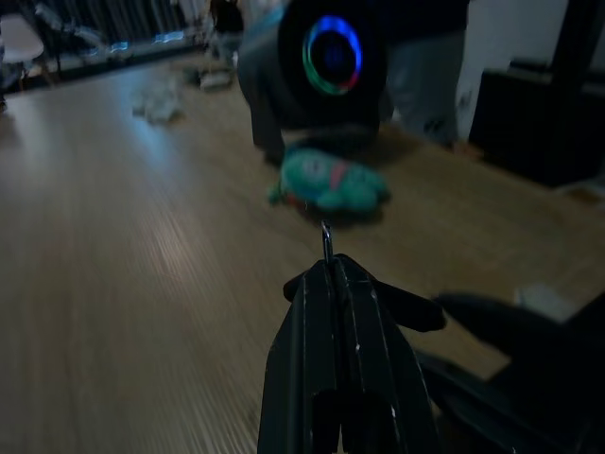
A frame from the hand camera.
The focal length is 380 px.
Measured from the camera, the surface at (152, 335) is 264 mm away.
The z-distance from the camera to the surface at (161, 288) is 303 mm.
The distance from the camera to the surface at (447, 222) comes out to 327 mm.
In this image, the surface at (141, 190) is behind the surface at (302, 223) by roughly 95 mm.
